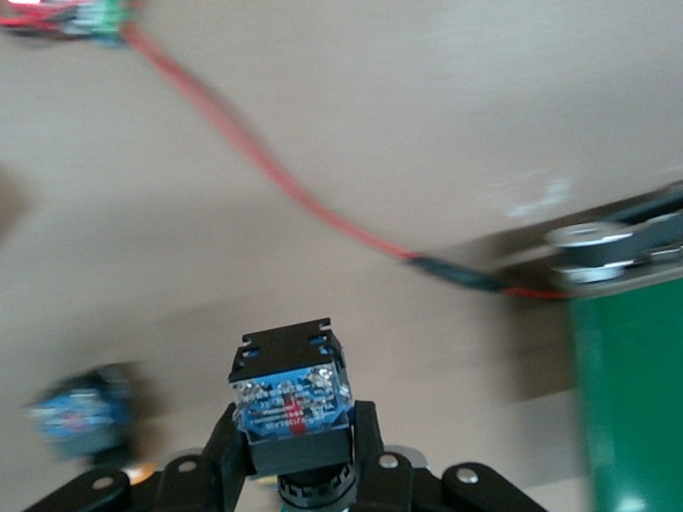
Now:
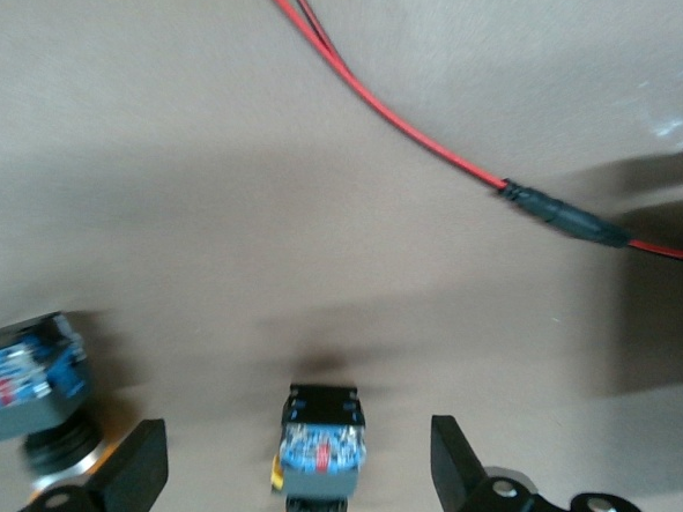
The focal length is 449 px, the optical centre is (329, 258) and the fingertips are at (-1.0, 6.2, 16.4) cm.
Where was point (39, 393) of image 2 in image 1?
[97, 422]
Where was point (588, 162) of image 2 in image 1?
[468, 237]
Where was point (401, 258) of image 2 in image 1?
[345, 307]
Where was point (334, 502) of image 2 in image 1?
[333, 469]
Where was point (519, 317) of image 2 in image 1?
[439, 346]
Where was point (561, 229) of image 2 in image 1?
[457, 283]
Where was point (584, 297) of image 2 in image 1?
[483, 330]
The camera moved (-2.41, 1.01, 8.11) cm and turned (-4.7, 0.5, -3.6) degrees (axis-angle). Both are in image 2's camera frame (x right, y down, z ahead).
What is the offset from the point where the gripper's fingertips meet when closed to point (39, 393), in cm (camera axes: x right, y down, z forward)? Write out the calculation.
In image 1: (97, 422)
Lens distortion: small
With the camera's turn undone = (97, 422) rotated by (4.7, -0.5, 3.6) degrees = (89, 368)
Disparity in x = 89 - 39 = 50 px
Pixels from centre = 89 - 329 = -240 px
Depth = (focal length × move right - pixels from centre × move ahead) / disparity = (449 × (-2.41) - (-240) × 8.11) / 50 = (-1082.09 - (-1946.4)) / 50 = 864.31 / 50 = 17.3 cm
Right of the camera ≈ -11.3 cm
Down from the camera ≈ 5.3 cm
Offset = (right, down, depth) - fingertips = (-11.3, 5.3, 17.3) - (-1.0, 6.2, 16.4) = (-10.3, -0.9, 0.9) cm
Is that point where the fingertips would close? no
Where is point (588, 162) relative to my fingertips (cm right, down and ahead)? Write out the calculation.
In image 1: (468, 237)
Lens distortion: small
With the camera's turn undone = (468, 237) rotated by (4.7, -0.5, 3.6) degrees = (467, 209)
Disparity in x = 467 - 588 = -121 px
Pixels from centre = 467 - 329 = 138 px
Depth = (focal length × move right - pixels from centre × move ahead) / disparity = (449 × (-2.41) - 138 × 8.11) / (-121) = (-1082.09 - 1119.18) / (-121) = -2201.27 / (-121) = 18.2 cm
Right of the camera = (x - centre x) × depth / focal length = (588 - 329) × 18.2 / 449 = 10.5 cm
Down from the camera = (y - centre y) × depth / focal length = (162 - 258) × 18.2 / 449 = -3.9 cm
Offset = (right, down, depth) - fingertips = (10.5, -3.9, 18.2) - (-1.0, 6.2, 16.4) = (11.5, -10.1, 1.8) cm
Is that point where the fingertips would close? no
